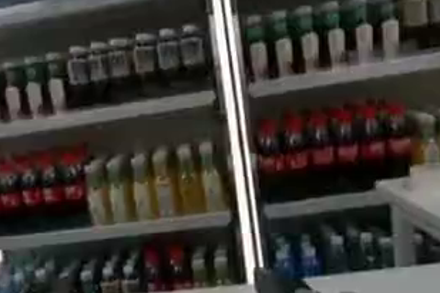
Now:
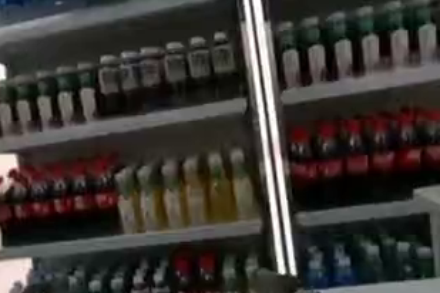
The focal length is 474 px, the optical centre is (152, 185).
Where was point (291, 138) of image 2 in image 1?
[259, 130]
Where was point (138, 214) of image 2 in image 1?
[108, 205]
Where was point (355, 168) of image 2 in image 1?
[320, 160]
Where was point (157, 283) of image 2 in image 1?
[127, 275]
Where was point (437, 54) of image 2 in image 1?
[400, 49]
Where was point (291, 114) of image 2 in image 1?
[258, 106]
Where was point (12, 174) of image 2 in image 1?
out of view
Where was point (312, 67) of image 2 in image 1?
[279, 60]
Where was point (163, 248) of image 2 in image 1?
[132, 239]
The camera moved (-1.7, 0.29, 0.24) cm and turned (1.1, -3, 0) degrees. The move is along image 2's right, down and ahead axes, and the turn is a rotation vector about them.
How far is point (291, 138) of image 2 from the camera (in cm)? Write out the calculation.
Same point in image 1: (259, 130)
Lens distortion: small
With the camera's turn undone = (259, 130) rotated by (-1.1, 3, 0) degrees = (285, 139)
Shift in x = 285 − 291 = -6 px, too small to triangulate
Depth by eye ≈ 139.4 cm
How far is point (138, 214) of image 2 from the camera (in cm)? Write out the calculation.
Same point in image 1: (108, 205)
Lens distortion: small
With the camera's turn undone = (108, 205) rotated by (-1.1, 3, 0) degrees = (133, 214)
Shift in x = 133 − 138 = -5 px, too small to triangulate
Depth by eye ≈ 147.4 cm
